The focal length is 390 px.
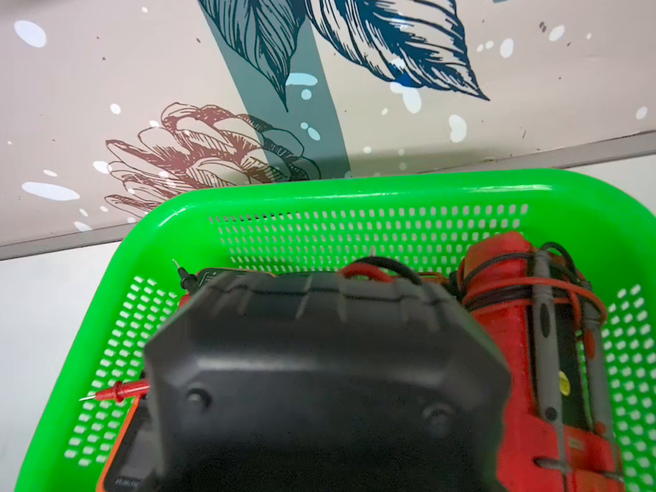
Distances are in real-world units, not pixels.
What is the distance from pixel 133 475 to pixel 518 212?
0.287 m

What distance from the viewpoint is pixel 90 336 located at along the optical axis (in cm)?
28.3

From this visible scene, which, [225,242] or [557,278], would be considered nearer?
[557,278]

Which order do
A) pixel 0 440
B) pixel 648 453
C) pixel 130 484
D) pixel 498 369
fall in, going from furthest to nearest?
1. pixel 0 440
2. pixel 130 484
3. pixel 648 453
4. pixel 498 369

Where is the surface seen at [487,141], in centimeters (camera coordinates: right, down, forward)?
(16.1, -9.8, 40.9)

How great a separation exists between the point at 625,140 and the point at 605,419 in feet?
0.911

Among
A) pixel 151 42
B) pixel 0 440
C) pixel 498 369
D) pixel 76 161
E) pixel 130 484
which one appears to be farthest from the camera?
pixel 76 161

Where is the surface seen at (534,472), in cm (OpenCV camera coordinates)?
(9.7, 10.0, 18.6)

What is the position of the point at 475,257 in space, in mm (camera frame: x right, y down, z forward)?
(96, 7, 259)

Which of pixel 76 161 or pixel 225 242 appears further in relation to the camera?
pixel 76 161

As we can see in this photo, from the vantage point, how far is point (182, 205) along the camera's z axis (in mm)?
328

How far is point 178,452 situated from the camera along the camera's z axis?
0.222 feet

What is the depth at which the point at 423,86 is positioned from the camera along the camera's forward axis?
375mm

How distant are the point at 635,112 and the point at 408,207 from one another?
0.268 m

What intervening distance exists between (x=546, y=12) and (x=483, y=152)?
0.124m

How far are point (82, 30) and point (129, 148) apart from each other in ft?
0.395

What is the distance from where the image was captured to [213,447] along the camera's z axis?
0.066 meters

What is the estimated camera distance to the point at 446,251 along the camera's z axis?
30.7 centimetres

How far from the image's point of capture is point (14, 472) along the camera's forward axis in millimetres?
350

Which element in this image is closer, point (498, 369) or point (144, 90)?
point (498, 369)

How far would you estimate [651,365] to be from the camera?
205mm

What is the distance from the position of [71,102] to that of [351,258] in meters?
0.315

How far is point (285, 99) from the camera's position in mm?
387
